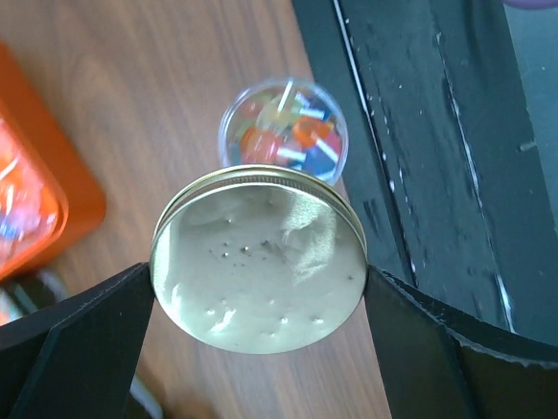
Give me the depth of pixel (10, 104). Reply in plain English.
Judging by eye, pixel (10, 104) is 26 centimetres from the camera.

closer one? pixel (72, 163) / pixel (307, 263)
Reply in plain English.
In the comparison between pixel (72, 163) and pixel (307, 263), the closer to the camera is pixel (307, 263).

So how far is pixel (546, 33) from pixel (10, 104)? Reply in plain English.
The actual distance between pixel (546, 33) and pixel (10, 104) is close to 39 centimetres.

Compute the depth of pixel (194, 174) in camera coordinates. Reply in plain English.
The estimated depth of pixel (194, 174) from the camera is 30 centimetres.

From this vantage point, how far off is pixel (411, 61)? Reply in plain English.
The z-distance from the camera to pixel (411, 61) is 28 centimetres.

How far is pixel (437, 156) from where the picture was taken? Reply in plain English.
The depth of pixel (437, 156) is 29 centimetres.

Tell me how far into the scene pixel (546, 33) sits, measured from the camera. Reply in plain English.
From the lens, pixel (546, 33) is about 27 centimetres away.

